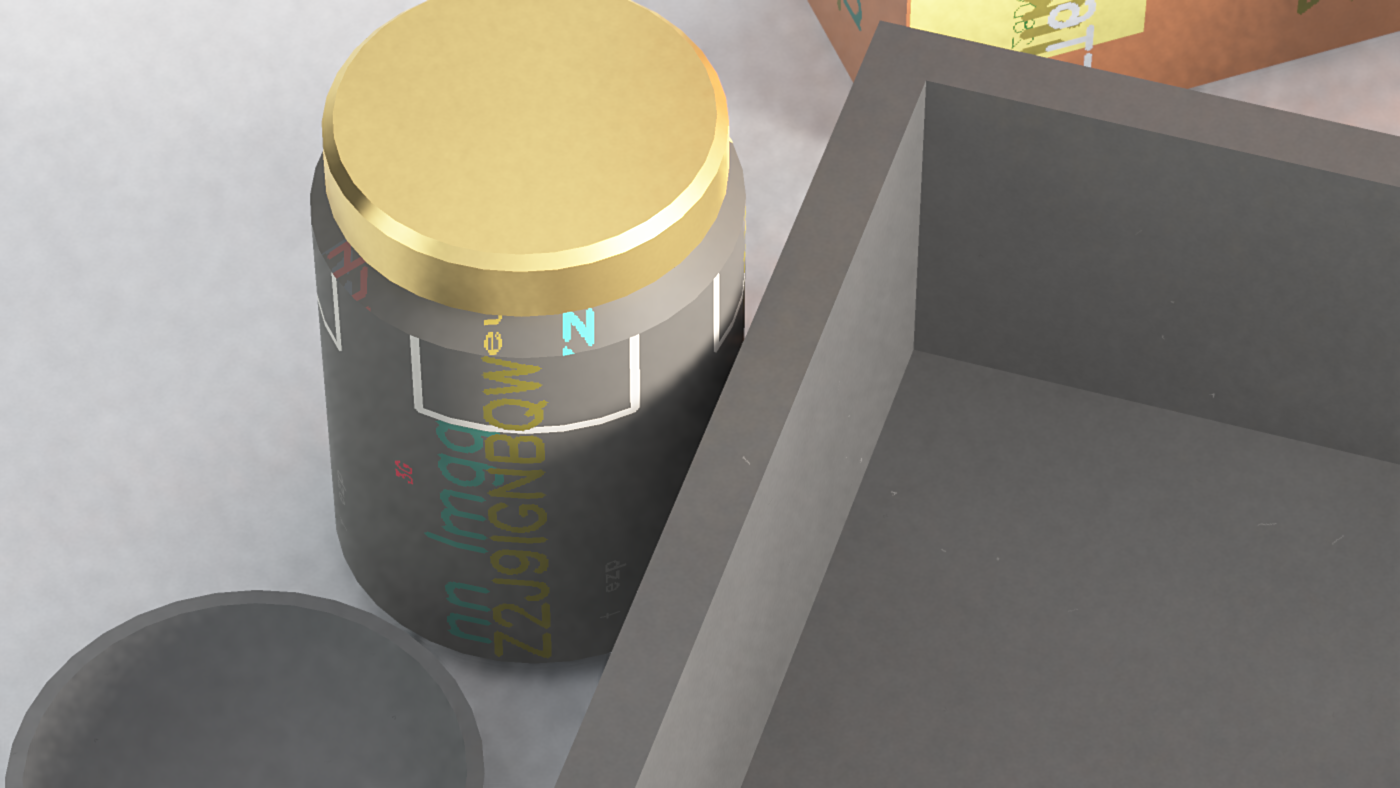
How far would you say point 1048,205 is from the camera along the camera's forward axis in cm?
93.2

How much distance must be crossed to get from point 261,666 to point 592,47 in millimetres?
126

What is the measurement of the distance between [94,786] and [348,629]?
0.170ft

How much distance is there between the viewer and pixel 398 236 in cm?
85.0

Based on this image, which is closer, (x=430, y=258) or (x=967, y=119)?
(x=430, y=258)

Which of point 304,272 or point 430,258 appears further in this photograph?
point 304,272

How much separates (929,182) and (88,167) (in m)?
0.177

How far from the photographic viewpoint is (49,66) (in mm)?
1027

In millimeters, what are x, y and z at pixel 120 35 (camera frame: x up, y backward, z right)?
(72, -1033, -117)

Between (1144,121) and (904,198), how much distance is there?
0.046m

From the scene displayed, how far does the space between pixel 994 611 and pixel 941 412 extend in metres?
0.049

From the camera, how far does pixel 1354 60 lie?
1028 mm

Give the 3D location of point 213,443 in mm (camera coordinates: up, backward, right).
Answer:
(-9, -961, -91)

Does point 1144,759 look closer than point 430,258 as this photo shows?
No

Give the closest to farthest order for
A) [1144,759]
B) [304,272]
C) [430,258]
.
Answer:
[430,258] → [1144,759] → [304,272]

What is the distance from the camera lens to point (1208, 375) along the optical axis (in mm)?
952

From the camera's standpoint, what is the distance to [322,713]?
0.905 m

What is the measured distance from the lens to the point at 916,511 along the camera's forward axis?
3.102ft

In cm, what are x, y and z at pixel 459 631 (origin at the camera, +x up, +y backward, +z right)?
(-4.2, -91.5, -4.3)

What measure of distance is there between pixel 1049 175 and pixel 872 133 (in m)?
0.037

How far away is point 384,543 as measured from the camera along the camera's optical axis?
0.910 metres

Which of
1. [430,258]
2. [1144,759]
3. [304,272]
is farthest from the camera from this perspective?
[304,272]

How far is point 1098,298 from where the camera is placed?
3.103ft
